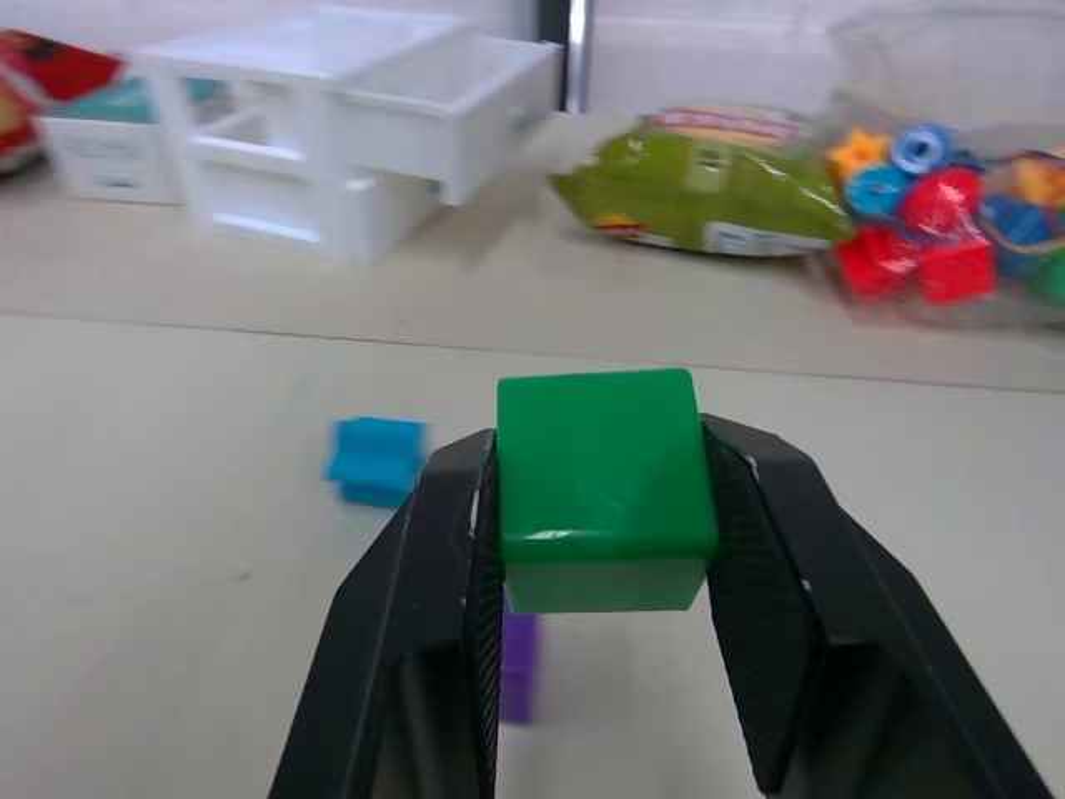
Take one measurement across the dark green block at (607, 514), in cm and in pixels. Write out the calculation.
True span ≈ 3.6 cm
Opposite edges: (603, 374), (611, 612)
Apparent span = √((611 − 603)² + (612 − 374)²) = 238 px
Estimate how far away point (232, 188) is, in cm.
42.1
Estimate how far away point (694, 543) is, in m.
0.082
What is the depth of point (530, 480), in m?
0.088
